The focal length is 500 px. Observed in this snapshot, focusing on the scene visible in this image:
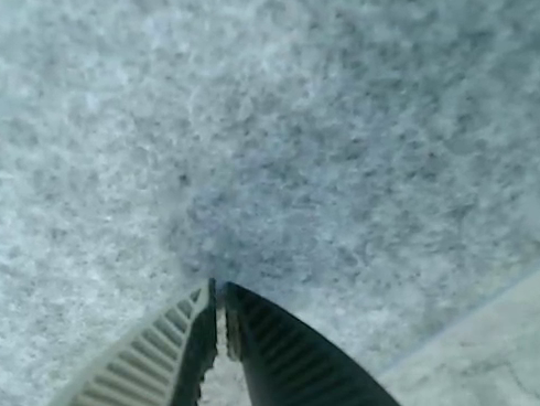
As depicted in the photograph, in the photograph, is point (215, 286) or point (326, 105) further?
point (215, 286)

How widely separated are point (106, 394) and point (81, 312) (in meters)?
0.038

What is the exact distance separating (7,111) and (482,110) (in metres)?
0.088

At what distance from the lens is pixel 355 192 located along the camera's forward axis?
0.346ft

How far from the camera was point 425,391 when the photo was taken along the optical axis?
0.147 metres

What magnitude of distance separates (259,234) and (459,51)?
0.172 feet

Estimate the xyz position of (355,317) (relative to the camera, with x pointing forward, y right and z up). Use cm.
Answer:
(12.7, 2.2, -2.9)

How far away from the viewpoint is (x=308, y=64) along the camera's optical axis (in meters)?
0.089

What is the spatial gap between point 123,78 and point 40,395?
0.306 ft

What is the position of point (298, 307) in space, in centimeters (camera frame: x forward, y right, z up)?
(12.3, 0.7, -2.6)

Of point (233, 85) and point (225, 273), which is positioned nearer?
point (233, 85)

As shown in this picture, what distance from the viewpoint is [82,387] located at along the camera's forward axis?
0.277 feet

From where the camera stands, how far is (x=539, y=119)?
3.95 inches

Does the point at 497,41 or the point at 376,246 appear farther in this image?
the point at 376,246

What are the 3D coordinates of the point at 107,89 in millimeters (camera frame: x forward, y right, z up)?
(88, -29, 20)

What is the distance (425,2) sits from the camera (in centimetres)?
8.6

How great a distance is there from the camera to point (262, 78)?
0.295ft

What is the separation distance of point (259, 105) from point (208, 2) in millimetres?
20

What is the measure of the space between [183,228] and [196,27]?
42mm

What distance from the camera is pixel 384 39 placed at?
0.290ft

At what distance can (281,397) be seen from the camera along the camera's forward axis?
8.6 cm
